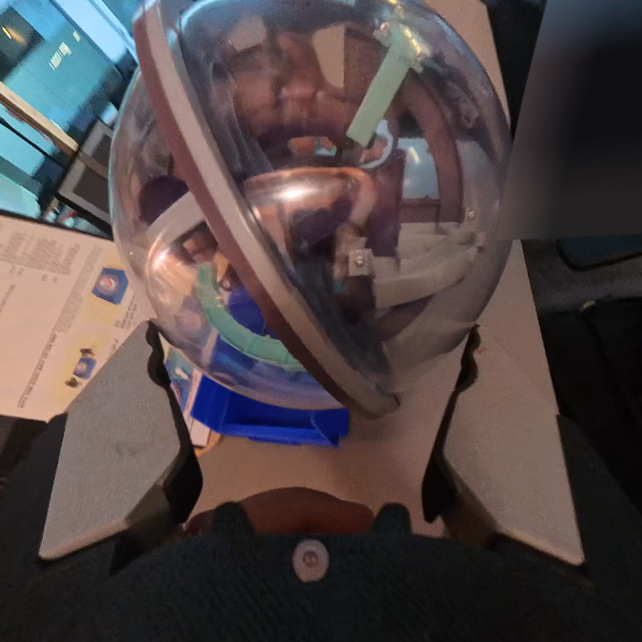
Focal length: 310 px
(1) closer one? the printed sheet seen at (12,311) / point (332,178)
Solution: Point (332,178)
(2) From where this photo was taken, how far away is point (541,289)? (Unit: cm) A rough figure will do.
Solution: Approx. 111 centimetres
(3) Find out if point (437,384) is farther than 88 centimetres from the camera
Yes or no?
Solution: No
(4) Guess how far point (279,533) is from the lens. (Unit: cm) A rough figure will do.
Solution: Approx. 9 centimetres
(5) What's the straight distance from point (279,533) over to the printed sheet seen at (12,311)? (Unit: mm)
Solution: Approx. 545 millimetres
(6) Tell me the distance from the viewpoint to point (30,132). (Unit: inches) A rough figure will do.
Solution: Approx. 187 inches
